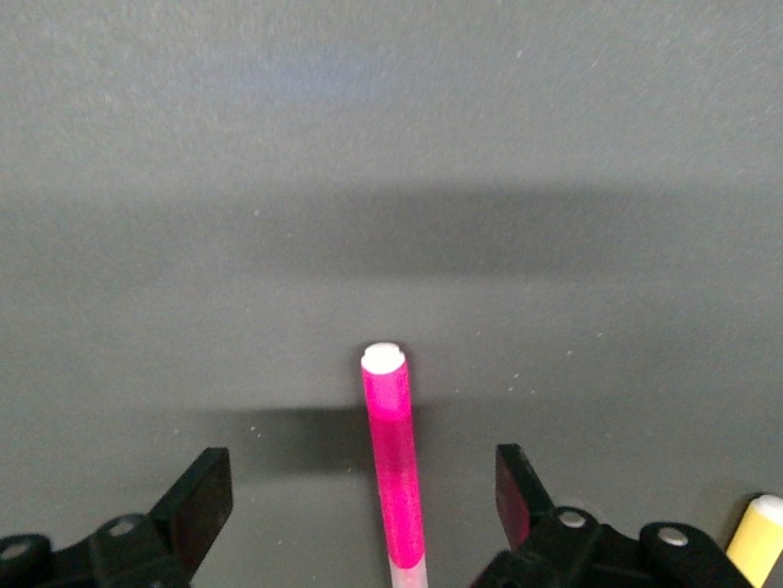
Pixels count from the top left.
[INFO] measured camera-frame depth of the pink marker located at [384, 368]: 6 inches
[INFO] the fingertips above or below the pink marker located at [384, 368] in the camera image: below
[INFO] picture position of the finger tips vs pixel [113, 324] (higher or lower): lower
